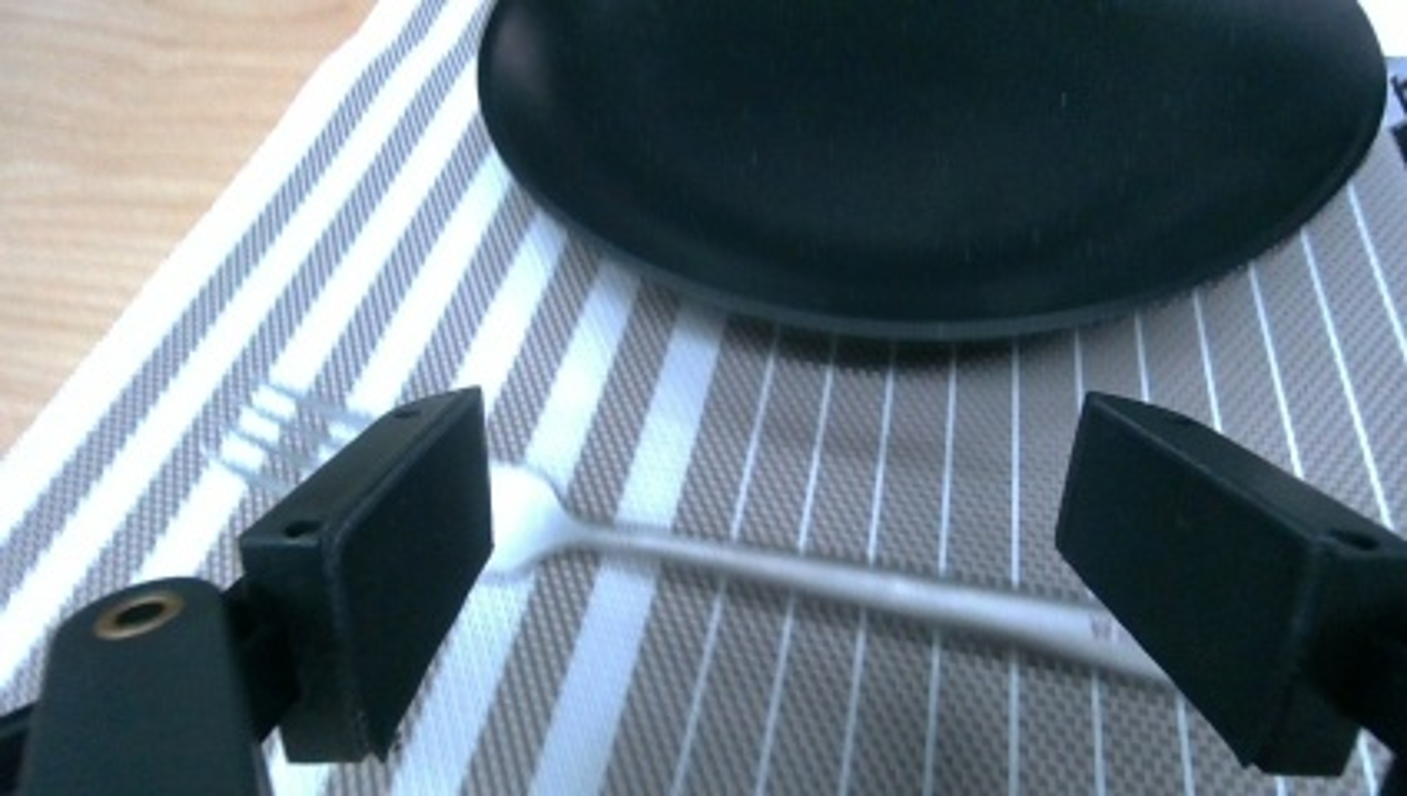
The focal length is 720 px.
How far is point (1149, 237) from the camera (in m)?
0.150
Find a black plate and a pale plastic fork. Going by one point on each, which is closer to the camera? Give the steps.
Black plate: at (927, 150), depth ~ 18.1 cm
Pale plastic fork: at (781, 575), depth ~ 12.7 cm
Comparison: 12.7 < 18.1
Answer: pale plastic fork
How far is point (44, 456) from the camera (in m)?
0.157
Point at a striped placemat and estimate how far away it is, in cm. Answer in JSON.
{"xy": [927, 412], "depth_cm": 14.5}
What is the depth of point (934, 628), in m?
0.121
